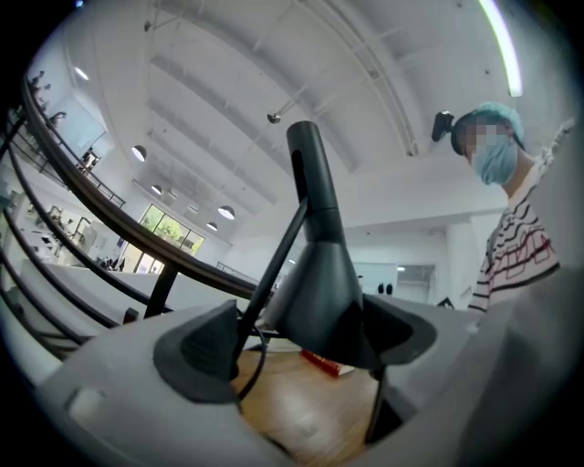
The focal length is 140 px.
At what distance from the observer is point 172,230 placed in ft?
17.616

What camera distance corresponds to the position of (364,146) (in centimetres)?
251.6

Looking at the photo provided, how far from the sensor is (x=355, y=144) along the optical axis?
8.414ft

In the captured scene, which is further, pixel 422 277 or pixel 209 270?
pixel 422 277

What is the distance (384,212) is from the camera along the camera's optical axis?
228.9cm

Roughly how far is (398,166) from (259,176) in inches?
161.74

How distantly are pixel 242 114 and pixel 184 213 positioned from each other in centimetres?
551.9

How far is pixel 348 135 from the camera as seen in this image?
2.457 meters

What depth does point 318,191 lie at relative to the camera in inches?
5.66

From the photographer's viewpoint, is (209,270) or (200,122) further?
(200,122)

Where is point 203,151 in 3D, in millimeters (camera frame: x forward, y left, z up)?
(3834, 3272, 2790)

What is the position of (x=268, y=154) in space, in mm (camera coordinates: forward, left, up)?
(3422, 781, 2114)

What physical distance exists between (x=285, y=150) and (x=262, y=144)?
64.4 centimetres

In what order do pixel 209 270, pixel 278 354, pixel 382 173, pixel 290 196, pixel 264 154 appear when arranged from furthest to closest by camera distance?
pixel 290 196 → pixel 264 154 → pixel 382 173 → pixel 278 354 → pixel 209 270

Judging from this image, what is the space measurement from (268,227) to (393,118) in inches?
182.89

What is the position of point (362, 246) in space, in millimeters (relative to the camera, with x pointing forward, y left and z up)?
(4090, -2050, -461)

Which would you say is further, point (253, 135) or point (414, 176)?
point (253, 135)

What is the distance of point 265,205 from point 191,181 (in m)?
3.931

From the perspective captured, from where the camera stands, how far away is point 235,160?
13.654ft

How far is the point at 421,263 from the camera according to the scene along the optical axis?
2.805 m

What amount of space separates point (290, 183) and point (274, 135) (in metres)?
1.643

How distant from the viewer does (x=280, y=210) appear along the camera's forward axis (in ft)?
16.654

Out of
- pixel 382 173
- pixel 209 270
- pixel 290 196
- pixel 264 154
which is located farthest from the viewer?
pixel 290 196
